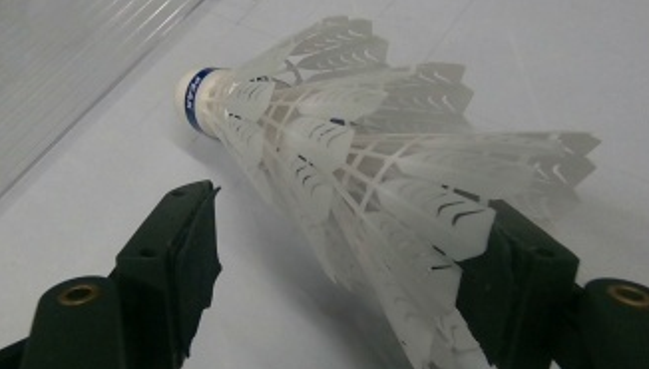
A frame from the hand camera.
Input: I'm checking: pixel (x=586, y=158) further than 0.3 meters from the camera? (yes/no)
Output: no
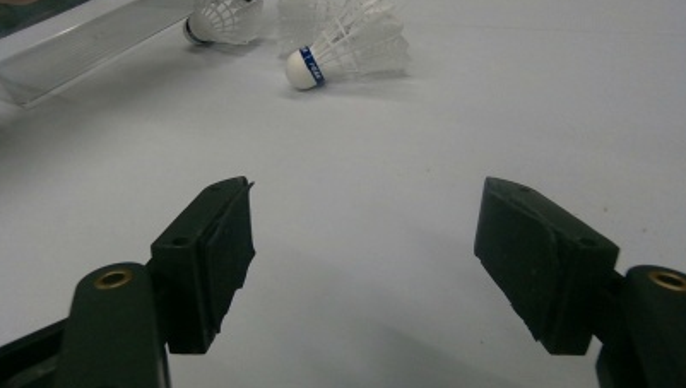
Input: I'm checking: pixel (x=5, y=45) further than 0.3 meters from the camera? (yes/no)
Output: yes
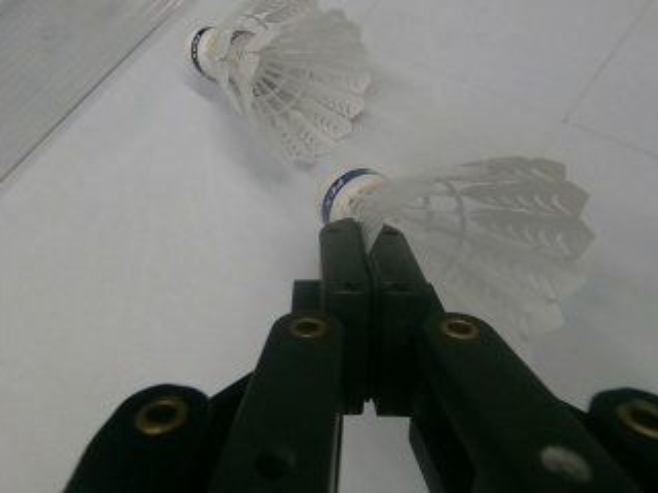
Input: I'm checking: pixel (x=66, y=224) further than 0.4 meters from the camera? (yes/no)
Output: no
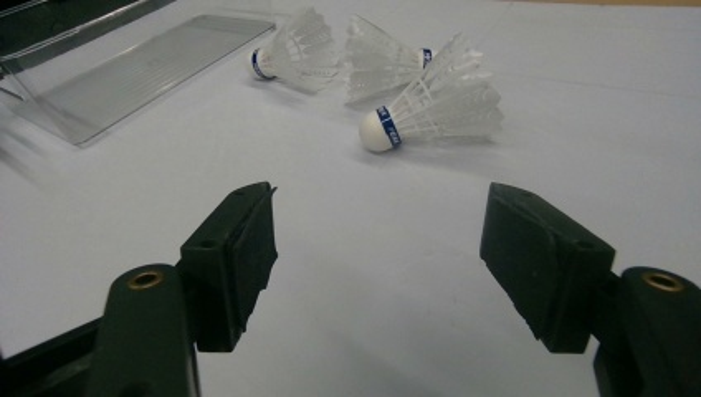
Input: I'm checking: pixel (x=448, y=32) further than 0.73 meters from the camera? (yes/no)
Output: no
